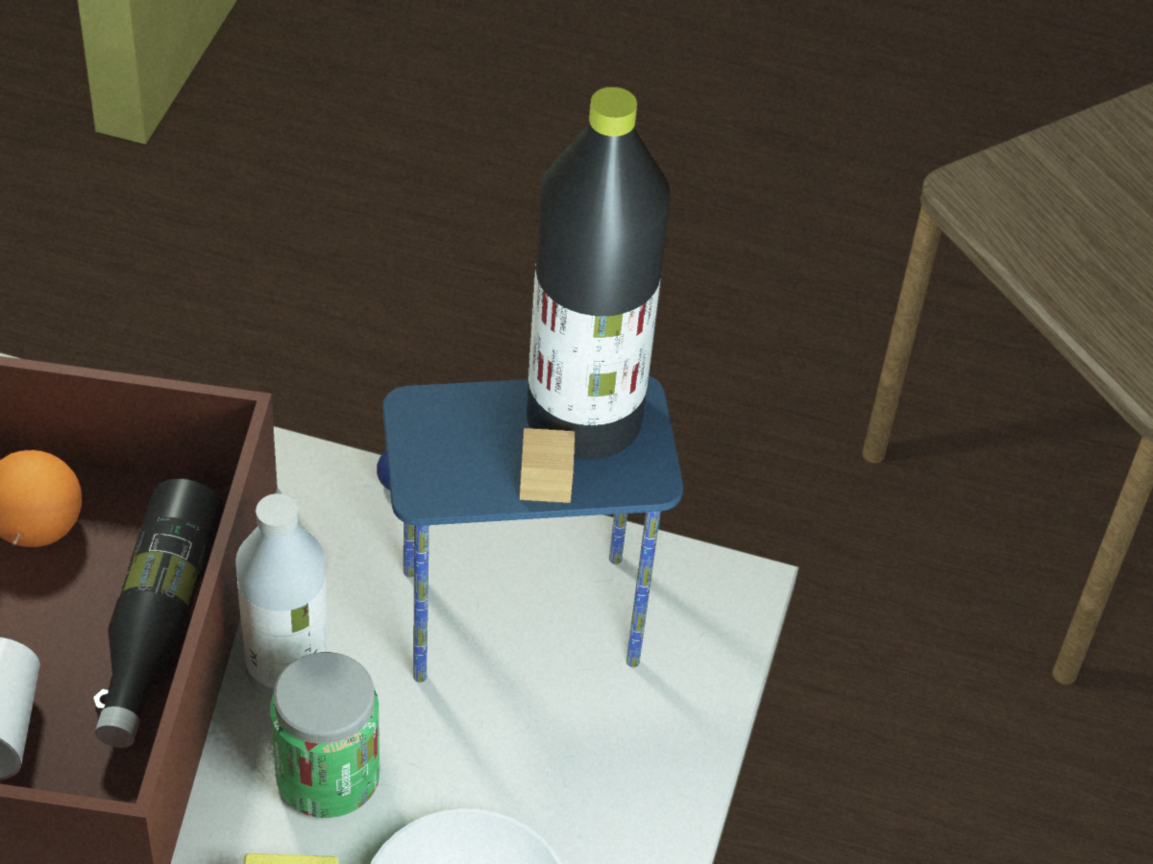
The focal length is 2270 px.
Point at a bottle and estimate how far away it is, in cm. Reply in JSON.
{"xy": [280, 593], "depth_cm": 168.5}
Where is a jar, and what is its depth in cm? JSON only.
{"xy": [326, 734], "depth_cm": 163.7}
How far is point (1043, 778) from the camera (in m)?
2.555
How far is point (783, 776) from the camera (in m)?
2.537
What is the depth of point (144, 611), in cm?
176.2
